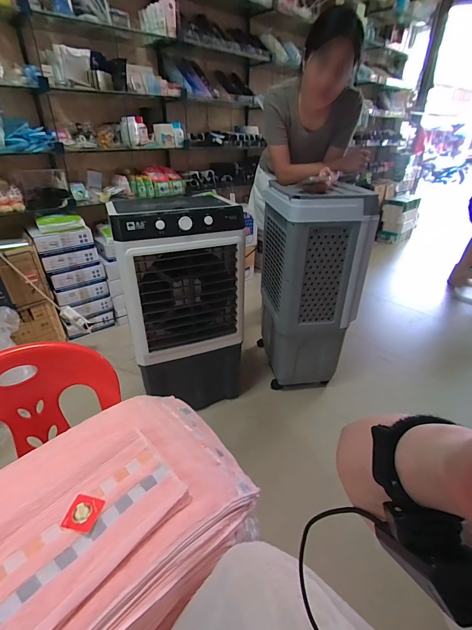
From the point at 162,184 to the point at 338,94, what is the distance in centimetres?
118.2

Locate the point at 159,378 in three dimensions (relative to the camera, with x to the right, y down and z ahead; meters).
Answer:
(-0.291, 0.241, 1.179)

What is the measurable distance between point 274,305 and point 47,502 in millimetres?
1037

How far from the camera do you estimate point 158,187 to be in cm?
189.3

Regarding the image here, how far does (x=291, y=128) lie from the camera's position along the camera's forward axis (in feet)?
3.94

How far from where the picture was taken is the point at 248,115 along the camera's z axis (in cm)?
234.8

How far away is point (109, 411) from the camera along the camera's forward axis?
0.66 m

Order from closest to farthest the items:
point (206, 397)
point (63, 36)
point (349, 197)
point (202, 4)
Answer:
point (349, 197) < point (206, 397) < point (63, 36) < point (202, 4)

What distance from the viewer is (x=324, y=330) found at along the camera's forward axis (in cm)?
130.1

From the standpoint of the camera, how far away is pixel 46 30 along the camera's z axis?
1.49 meters

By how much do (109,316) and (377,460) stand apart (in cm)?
193.6

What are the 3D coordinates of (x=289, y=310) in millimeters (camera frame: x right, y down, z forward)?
(213, -17, 1238)

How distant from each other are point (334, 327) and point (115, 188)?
145.7 centimetres

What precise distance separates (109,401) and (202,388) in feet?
1.94

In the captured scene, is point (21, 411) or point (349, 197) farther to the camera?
point (349, 197)

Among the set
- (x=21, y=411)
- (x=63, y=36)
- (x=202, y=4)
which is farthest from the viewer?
(x=202, y=4)

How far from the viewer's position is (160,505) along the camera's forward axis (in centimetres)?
52.7

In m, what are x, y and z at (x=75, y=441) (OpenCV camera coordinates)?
(-0.307, 0.242, 0.598)

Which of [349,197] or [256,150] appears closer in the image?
[349,197]

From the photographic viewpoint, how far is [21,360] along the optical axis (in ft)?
2.11

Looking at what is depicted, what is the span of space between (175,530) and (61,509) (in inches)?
7.30

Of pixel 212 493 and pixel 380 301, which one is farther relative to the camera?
pixel 380 301

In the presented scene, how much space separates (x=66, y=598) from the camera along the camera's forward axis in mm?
424
